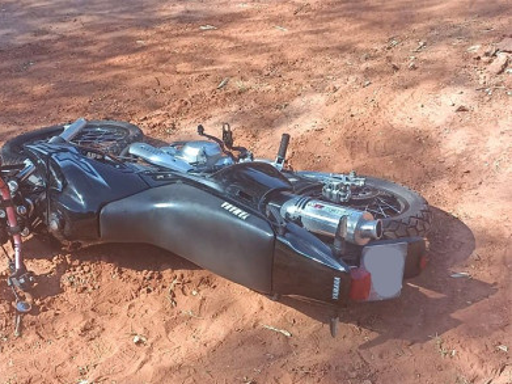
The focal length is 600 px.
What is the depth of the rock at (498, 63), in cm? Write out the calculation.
Endpoints: (507, 53), (491, 74)
Physical size ≈ 28.3 cm
Size in pixels = √((507 − 491)² + (74 − 53)²) = 26 px
Depth = focal length × physical size / size in pixels = 600 × 28.3 / 26 = 653.1 cm
